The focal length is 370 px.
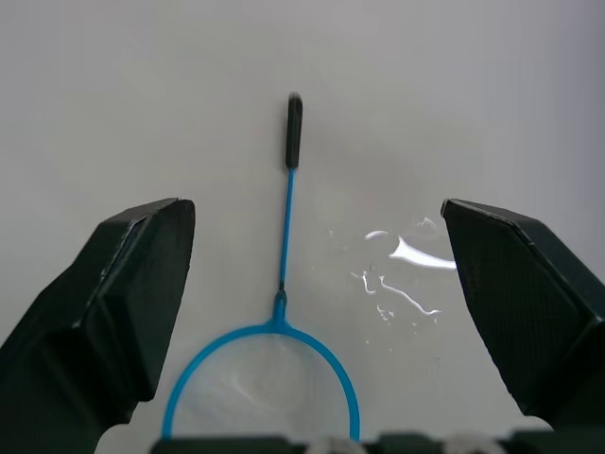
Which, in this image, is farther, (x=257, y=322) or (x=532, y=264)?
(x=257, y=322)

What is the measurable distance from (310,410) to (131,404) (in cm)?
8.0

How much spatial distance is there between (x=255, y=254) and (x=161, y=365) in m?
0.07

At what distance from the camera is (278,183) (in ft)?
0.52

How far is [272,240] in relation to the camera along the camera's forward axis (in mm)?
149

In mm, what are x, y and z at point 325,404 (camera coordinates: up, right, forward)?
(-65, 9, 132)

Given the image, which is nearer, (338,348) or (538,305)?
(538,305)

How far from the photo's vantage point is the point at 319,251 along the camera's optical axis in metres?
0.15

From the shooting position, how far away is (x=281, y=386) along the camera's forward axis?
13.4 cm

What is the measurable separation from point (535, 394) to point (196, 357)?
110 mm

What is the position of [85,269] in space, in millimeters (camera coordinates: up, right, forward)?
(-8, -36, 62)

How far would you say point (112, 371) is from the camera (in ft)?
0.20

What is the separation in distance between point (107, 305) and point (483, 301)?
7.3 centimetres

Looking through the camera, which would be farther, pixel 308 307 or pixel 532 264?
pixel 308 307

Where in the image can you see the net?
(280, 310)

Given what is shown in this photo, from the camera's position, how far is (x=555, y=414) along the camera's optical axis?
0.06 meters

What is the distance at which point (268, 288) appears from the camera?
144mm

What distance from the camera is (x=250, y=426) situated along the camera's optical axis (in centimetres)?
13.1
